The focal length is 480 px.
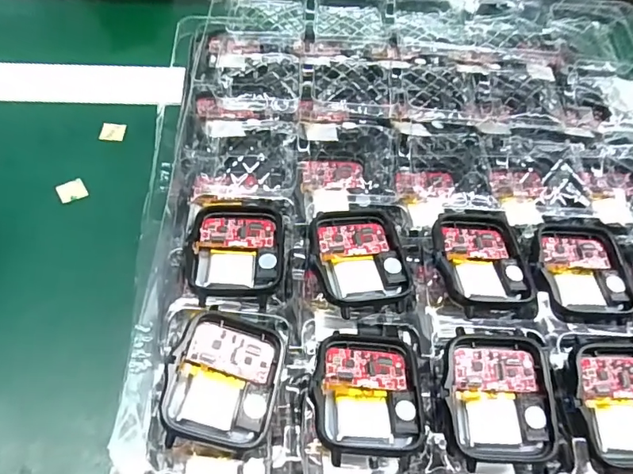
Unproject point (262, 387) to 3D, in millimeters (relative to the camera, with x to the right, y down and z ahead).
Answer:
(-19, 54, 171)

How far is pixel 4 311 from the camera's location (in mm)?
262

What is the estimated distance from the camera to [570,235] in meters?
0.218

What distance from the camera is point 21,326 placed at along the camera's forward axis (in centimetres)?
26.1

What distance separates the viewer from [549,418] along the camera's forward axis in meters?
0.169

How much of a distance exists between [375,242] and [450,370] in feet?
0.197

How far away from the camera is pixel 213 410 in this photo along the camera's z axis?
0.541 feet

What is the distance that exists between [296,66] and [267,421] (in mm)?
191

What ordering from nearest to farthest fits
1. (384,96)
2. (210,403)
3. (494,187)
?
(210,403)
(494,187)
(384,96)

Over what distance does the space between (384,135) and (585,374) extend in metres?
0.138

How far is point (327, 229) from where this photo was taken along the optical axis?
203mm

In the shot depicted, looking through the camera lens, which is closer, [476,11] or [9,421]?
[9,421]

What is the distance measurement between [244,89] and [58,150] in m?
0.160

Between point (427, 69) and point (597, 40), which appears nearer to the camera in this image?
point (427, 69)

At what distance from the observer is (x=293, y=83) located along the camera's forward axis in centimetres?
26.3

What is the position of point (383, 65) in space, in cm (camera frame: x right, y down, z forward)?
(3.8, -9.8, 27.4)

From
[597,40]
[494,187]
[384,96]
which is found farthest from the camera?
[597,40]

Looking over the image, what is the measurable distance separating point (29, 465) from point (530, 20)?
1.233ft

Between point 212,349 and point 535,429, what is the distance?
0.382ft

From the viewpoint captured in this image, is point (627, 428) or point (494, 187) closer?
point (627, 428)

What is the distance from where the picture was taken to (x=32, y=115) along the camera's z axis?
0.351m

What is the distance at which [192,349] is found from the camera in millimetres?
169

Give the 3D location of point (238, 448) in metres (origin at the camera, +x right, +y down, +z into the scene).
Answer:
(-0.026, 0.070, 0.160)
